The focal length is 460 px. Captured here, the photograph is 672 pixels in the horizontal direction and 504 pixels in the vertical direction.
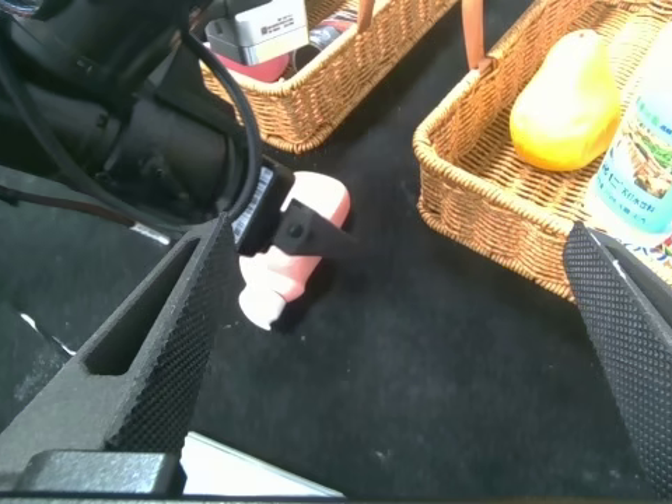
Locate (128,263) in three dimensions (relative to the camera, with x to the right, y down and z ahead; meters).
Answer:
(-0.161, 0.009, 0.364)

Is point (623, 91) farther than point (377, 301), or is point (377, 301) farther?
point (623, 91)

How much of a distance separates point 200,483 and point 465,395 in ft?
0.521

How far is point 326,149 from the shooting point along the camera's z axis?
1.268 feet

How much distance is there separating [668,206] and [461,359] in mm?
143

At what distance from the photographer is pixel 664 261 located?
0.247 m

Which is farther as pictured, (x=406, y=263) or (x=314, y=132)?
(x=314, y=132)

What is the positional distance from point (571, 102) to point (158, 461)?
30.0 centimetres

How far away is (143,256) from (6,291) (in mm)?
113

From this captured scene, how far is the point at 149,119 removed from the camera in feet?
0.684

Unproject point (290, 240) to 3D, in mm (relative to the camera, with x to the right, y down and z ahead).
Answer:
(-24, -6, 250)

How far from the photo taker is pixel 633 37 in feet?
1.248

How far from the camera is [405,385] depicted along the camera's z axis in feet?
0.884

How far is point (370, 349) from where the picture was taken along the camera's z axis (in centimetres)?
28.6

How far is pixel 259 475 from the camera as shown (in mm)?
256

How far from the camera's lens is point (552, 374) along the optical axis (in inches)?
10.02

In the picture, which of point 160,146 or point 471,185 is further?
point 471,185
